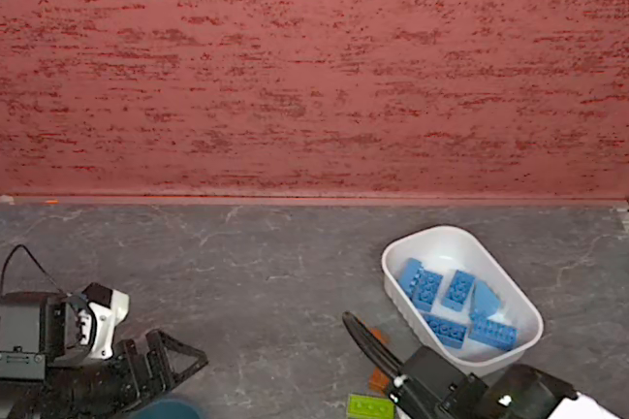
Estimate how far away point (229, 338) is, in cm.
106.4
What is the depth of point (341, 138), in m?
1.17
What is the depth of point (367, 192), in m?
1.28
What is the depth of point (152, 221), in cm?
122.4
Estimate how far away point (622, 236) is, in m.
1.22
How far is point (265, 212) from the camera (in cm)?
124.3
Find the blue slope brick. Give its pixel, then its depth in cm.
(484, 301), 110.9 cm
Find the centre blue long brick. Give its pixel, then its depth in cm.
(456, 294), 109.9 cm
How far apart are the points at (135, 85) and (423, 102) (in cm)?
45.6
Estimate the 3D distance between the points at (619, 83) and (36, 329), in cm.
95.4
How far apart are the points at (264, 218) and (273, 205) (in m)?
0.04
